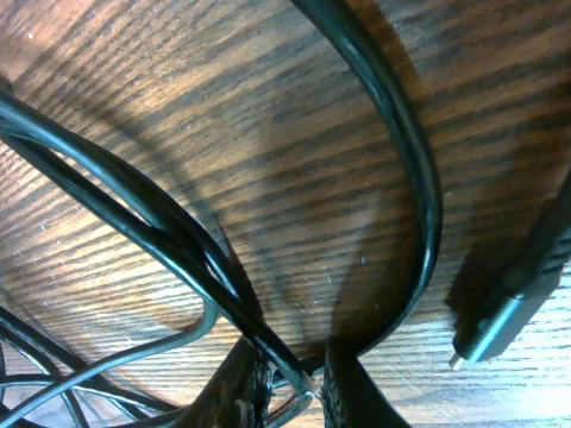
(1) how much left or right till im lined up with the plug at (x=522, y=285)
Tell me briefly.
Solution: Looks like 3.9 cm right.
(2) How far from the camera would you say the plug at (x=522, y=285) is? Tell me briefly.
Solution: Looks like 6.6 cm.
